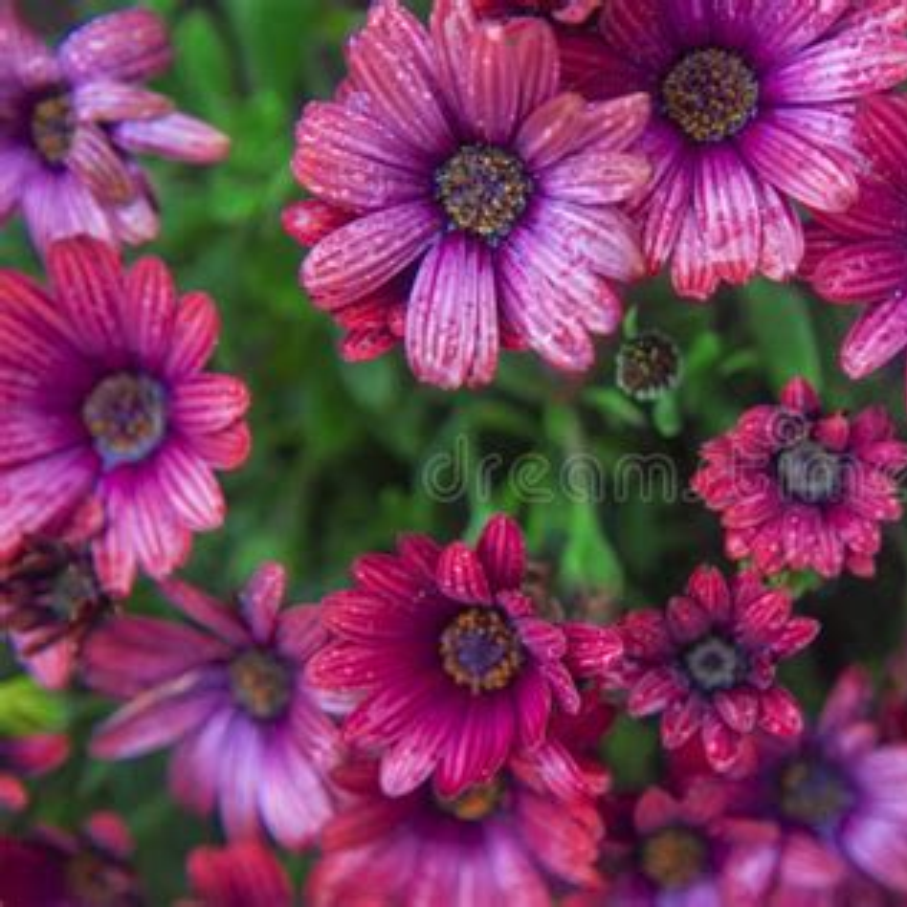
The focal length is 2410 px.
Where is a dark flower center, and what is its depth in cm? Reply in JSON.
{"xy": [483, 190], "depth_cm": 34.3}
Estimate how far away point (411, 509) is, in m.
0.422
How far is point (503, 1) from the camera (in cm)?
32.4
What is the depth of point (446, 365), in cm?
33.2
